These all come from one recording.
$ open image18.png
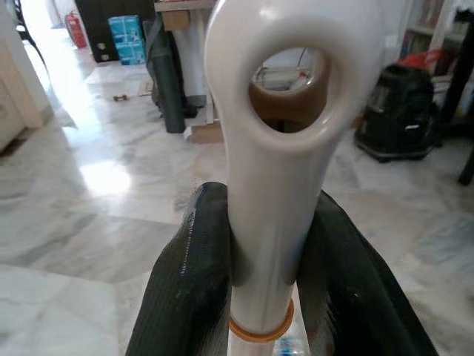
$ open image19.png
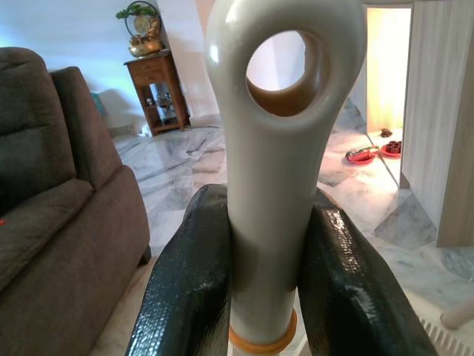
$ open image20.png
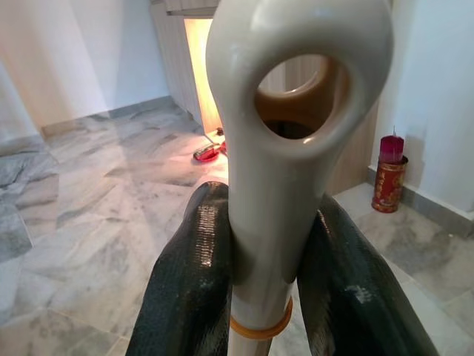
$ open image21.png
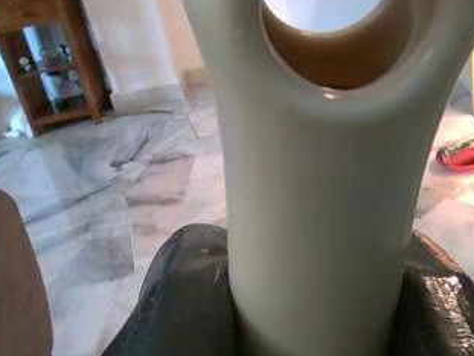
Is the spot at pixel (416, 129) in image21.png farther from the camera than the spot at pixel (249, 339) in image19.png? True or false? False.
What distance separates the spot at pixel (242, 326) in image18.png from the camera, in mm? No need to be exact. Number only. 96
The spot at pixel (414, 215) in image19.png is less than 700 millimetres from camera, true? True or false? False.
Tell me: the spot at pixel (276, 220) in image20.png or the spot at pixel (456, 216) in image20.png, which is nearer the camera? spot at pixel (276, 220) in image20.png
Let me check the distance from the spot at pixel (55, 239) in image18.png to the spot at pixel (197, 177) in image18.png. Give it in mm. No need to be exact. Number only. 620
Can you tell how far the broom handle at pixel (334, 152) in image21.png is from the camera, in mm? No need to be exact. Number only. 59
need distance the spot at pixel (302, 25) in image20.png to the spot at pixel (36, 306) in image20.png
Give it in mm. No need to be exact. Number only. 1288
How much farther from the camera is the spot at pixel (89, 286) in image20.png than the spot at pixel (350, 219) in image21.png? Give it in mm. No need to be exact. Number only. 1012
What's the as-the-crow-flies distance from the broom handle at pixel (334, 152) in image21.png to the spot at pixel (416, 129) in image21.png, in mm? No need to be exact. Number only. 9
